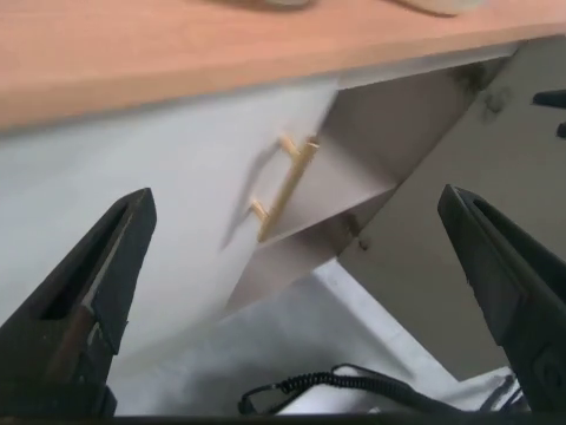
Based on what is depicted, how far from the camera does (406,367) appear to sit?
1007 millimetres

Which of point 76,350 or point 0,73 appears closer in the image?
point 76,350

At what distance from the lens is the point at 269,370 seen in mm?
860

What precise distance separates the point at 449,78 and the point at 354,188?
0.233 metres

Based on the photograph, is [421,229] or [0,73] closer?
[0,73]

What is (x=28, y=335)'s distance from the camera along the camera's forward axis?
0.074 m

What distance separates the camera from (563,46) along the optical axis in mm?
490

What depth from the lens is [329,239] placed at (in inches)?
37.72

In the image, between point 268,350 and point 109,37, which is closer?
point 109,37

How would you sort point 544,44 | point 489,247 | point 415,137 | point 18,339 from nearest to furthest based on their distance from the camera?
point 18,339, point 489,247, point 544,44, point 415,137

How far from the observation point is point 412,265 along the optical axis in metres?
0.800

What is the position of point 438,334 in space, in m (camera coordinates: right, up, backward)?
(0.333, -0.263, -0.829)

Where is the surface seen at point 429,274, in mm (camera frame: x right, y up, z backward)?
(295, -125, -780)

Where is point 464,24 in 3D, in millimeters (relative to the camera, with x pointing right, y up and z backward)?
(139, 144, -298)

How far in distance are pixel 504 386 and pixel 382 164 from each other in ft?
2.424

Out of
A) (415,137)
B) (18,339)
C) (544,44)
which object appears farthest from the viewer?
(415,137)

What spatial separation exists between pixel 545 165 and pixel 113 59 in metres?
0.611

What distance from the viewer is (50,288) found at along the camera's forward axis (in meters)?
0.085

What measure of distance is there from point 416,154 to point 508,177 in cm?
15.8

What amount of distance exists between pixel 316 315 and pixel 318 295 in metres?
0.054

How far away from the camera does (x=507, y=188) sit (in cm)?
60.8

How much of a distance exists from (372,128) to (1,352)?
753mm

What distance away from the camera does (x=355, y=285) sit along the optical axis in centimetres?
106.1
